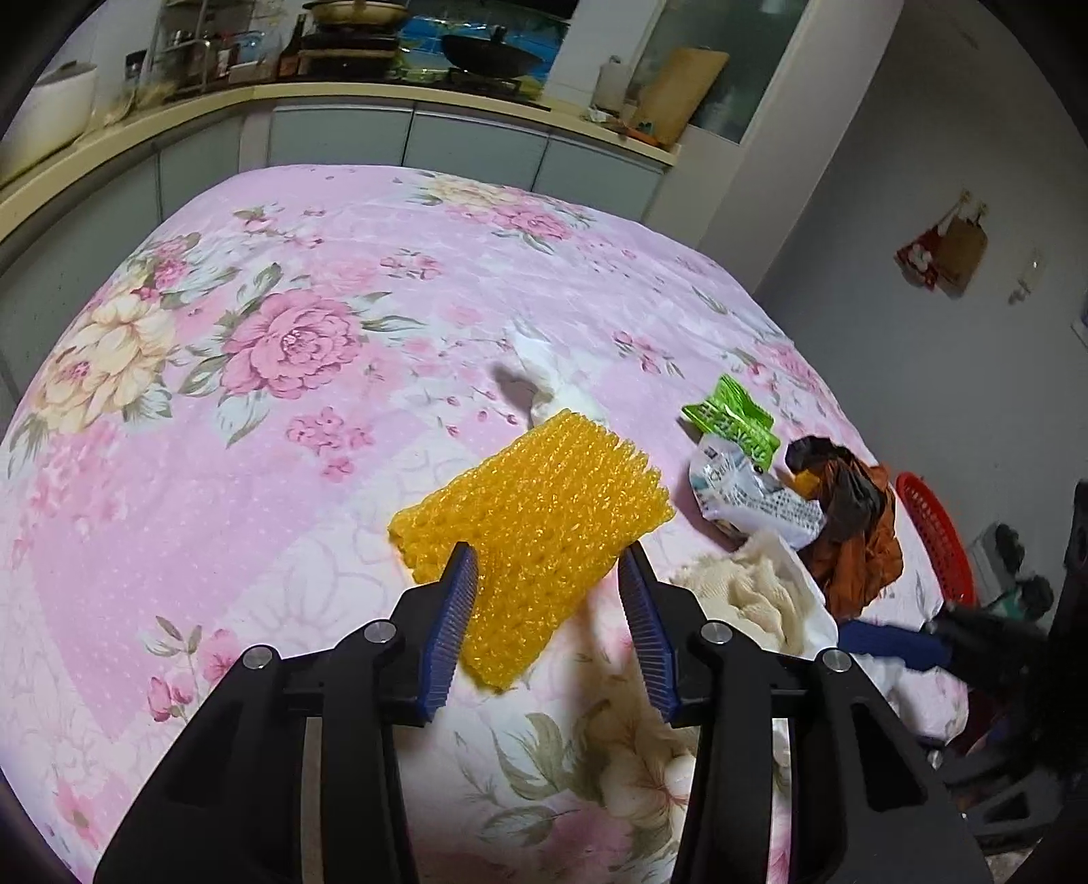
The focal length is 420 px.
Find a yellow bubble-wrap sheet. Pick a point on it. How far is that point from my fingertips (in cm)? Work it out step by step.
Where the fingertips would meet: pixel (542, 561), depth ≈ 13.1 cm
Yellow bubble-wrap sheet: pixel (549, 511), depth ≈ 11.7 cm
Forward = object depth - fingertip depth = 11.7 - 13.1 = -1.4 cm
Right of the fingertips ≈ 0.2 cm
Down from the fingertips ≈ -1.8 cm
Distance = √(forward² + right² + down²) = √((-1.4)² + 0.2² + (-1.8)²) = 2.3 cm
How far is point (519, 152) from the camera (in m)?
0.892
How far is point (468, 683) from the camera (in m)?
0.112
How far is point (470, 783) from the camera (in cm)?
9.1
